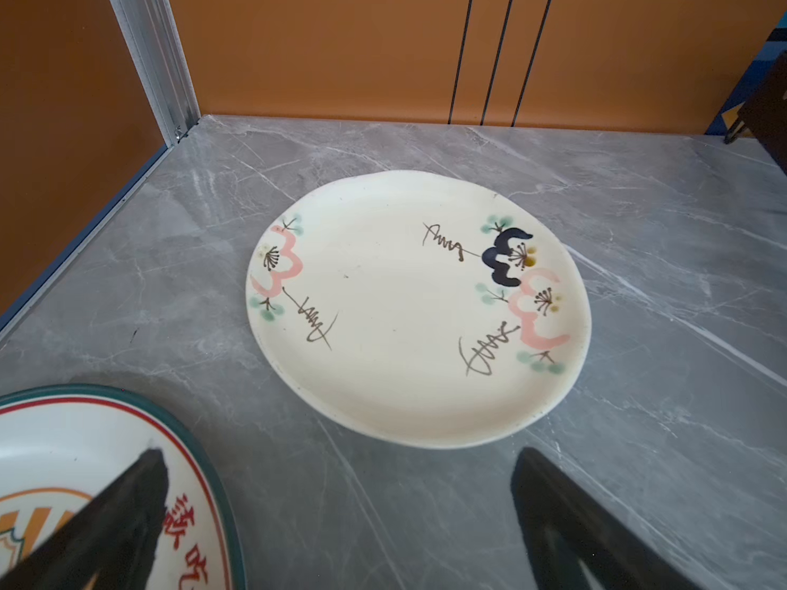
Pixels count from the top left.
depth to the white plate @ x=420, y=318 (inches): 8
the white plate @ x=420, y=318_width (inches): 7
